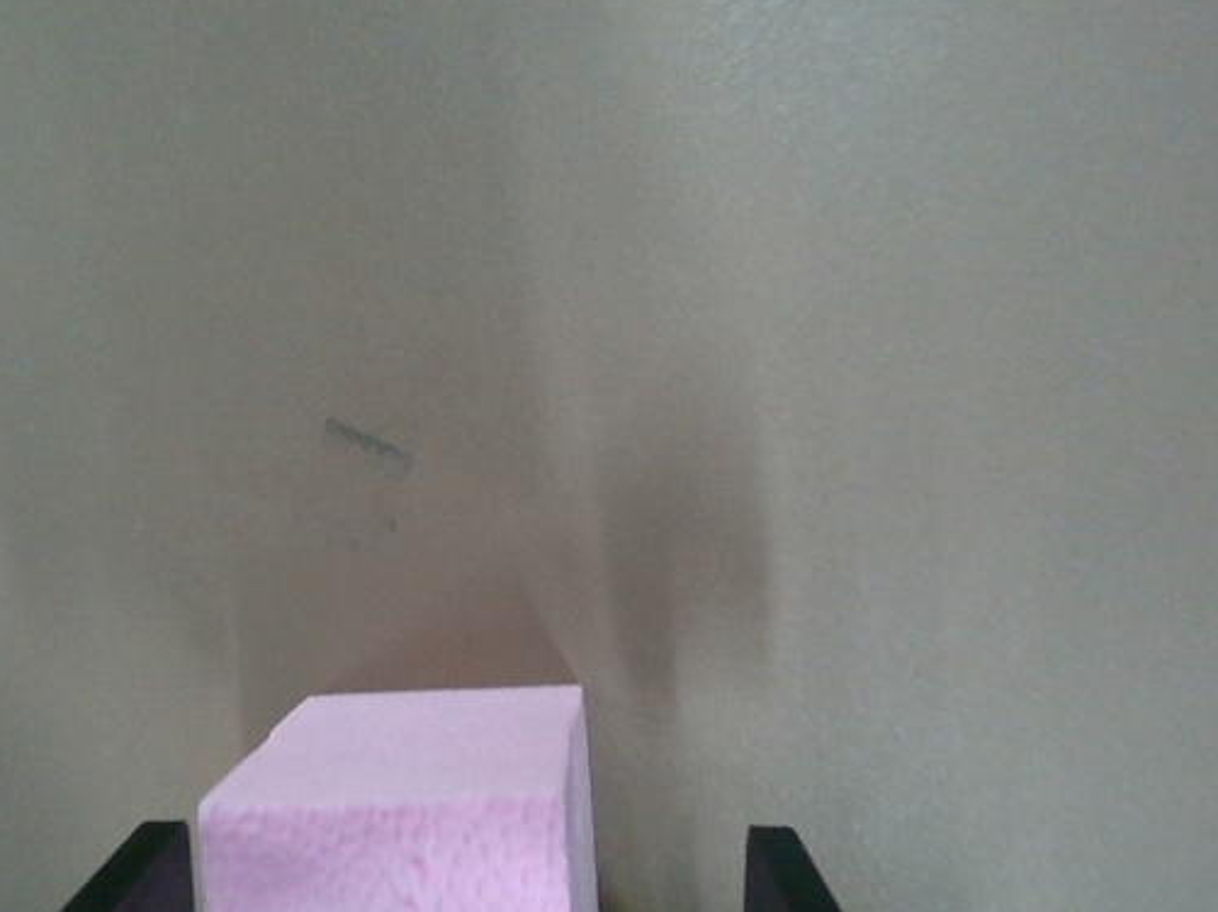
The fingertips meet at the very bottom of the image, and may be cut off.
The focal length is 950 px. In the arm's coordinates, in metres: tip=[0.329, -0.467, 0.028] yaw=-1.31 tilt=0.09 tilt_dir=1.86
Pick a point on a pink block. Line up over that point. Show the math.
Pink block: at (399, 852)
Spot straight below the gripper: (468, 880)
Offset right in the image ≈ -0.006 m
Offset up in the image ≈ 0.016 m
Image right, in the arm's axes = (cos(yaw), sin(yaw)) = (cos(-1.31), sin(-1.31)) = (0.258, -0.966)
Image up, in the arm's axes = (-sin(yaw), cos(yaw)) = (0.966, 0.258)
Move = offset right × image right + offset up × image up = -0.006 × (0.258, -0.966) + 0.016 × (0.966, 0.258) = (0.014, 0.010) m
Target = tip + move = (0.329, -0.467) + (0.014, 0.010) = (0.343, -0.457) m
Length of the move = √(0.014² + 0.010²) = 0.017 m
Lined up to begin with (within 0.02 m)? 0.017 < 0.02, so yes
